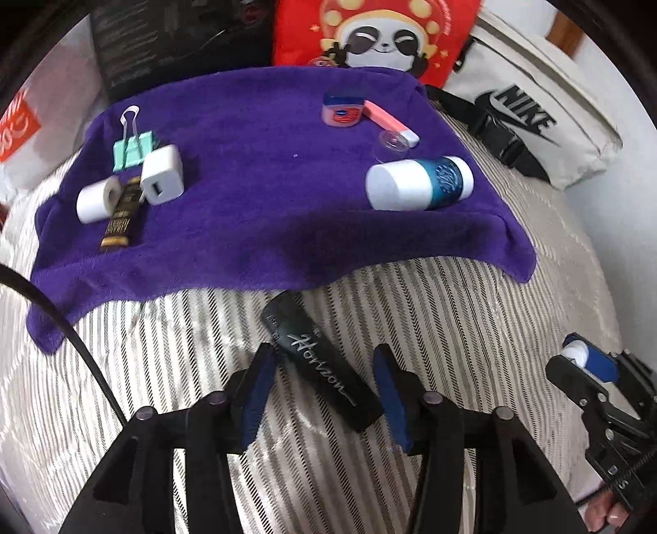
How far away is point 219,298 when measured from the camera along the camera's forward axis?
131mm

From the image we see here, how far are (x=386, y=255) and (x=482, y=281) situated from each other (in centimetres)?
8.5

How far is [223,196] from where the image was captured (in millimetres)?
149

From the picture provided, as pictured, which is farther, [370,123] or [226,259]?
[370,123]

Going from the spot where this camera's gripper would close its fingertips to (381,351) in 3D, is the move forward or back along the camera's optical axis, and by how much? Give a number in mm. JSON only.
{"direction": "back", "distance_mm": 23}

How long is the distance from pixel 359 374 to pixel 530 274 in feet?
0.54

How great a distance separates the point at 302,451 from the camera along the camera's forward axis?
4.22 inches

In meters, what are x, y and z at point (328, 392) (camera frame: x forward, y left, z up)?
(0.112, -0.002, -0.051)

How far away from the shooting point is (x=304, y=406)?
11.7 centimetres

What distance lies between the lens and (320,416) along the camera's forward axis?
0.12m

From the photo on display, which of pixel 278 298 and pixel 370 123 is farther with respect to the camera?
pixel 370 123

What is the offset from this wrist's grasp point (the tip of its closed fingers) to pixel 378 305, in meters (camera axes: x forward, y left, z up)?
(0.011, -0.031, 0.023)

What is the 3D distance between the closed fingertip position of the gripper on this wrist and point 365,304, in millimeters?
35

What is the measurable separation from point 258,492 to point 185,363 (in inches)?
3.14

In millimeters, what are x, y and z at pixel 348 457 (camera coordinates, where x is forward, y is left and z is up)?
(108, -13, -89)

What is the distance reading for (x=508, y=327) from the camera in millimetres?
149

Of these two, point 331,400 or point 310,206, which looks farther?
point 310,206

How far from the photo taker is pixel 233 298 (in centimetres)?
13.2

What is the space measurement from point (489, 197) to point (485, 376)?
12.5 cm

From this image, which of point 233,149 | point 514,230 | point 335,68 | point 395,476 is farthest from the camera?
point 335,68

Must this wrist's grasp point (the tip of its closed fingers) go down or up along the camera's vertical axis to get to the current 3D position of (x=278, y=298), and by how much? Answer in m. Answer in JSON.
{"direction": "up", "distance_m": 0.028}

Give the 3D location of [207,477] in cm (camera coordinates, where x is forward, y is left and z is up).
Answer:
(4.4, 2.9, -4.8)

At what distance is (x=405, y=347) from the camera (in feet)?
0.44

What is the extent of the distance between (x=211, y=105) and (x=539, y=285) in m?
0.35

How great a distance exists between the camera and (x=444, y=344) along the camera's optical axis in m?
0.14

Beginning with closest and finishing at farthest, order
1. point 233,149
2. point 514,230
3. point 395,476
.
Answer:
point 395,476 → point 514,230 → point 233,149

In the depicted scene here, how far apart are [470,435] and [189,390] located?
0.423 ft
